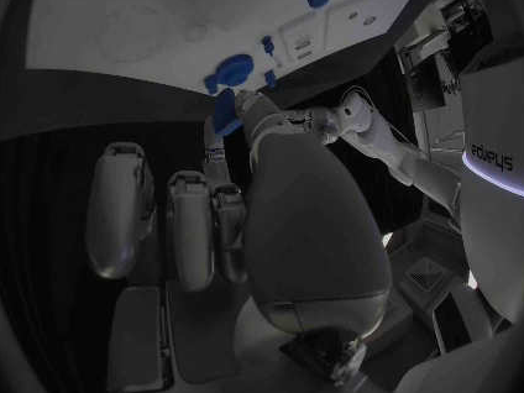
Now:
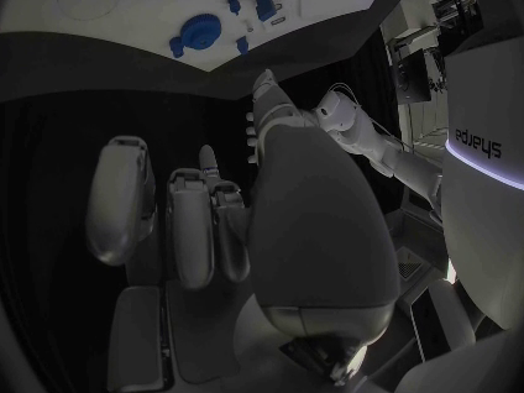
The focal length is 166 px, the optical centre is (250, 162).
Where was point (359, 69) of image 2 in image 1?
[372, 81]
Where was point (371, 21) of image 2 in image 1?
[386, 42]
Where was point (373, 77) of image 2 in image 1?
[387, 87]
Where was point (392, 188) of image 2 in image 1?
[411, 197]
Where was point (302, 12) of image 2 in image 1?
[326, 45]
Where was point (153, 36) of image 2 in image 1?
[190, 75]
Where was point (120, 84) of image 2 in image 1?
[152, 118]
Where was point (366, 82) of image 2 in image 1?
[380, 93]
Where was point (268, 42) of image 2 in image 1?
[293, 72]
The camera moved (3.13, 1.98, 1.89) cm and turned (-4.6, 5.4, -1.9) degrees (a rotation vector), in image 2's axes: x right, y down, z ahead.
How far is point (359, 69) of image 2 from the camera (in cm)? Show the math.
Same point in image 1: (372, 81)
Lens distortion: too large to triangulate
Depth by eye: about 117.3 cm
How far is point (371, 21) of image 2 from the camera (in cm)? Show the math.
Same point in image 1: (386, 42)
Lens distortion: too large to triangulate
Depth by eye: about 29.2 cm
